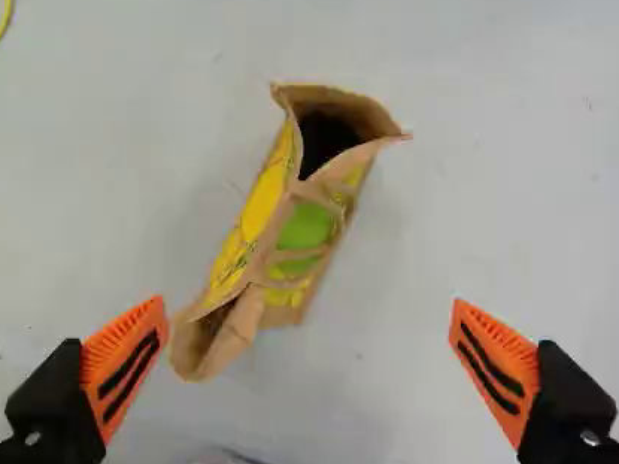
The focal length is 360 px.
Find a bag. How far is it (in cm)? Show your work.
Location: (275, 254)
Endpoints: (238, 354), (347, 93)
Apparent span = √((347 − 238)² + (354 − 93)²) = 283 px
Real span ≈ 40.0 cm
Depth = focal length × real span / apparent span = 360 × 40.0 / 283 = 50.9 cm
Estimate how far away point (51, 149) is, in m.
0.817
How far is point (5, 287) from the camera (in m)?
0.813
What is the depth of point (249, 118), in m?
0.813
